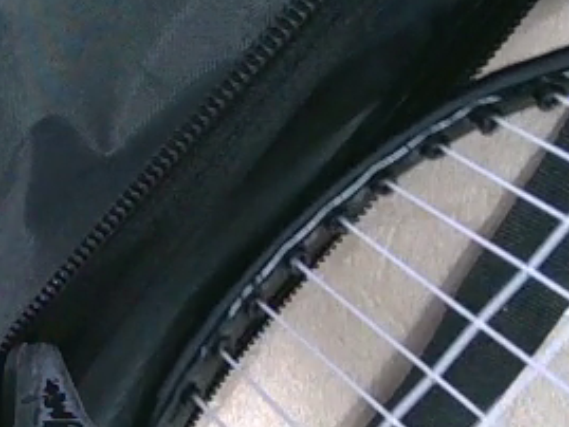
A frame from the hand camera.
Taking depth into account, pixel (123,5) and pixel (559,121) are 3.3 inches apart.
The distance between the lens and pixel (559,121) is 7.0 inches.
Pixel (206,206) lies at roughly 5.8 inches from the camera.
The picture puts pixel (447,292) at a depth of 7.3 inches.
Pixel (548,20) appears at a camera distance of 6.9 inches.
